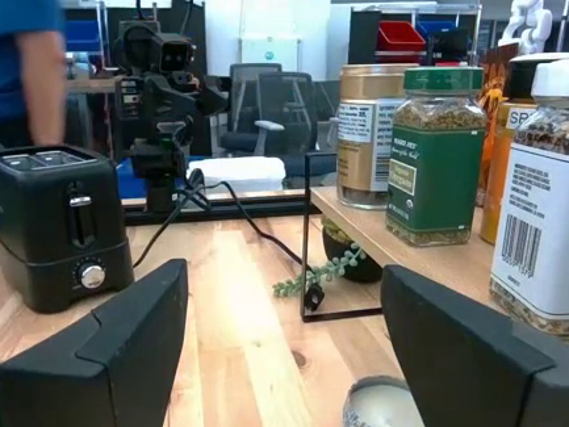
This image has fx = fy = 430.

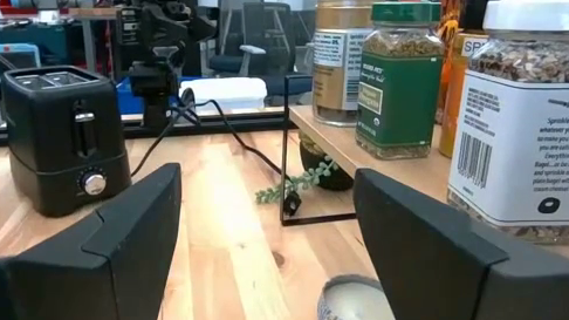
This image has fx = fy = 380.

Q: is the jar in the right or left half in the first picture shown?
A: right
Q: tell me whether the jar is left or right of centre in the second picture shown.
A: right
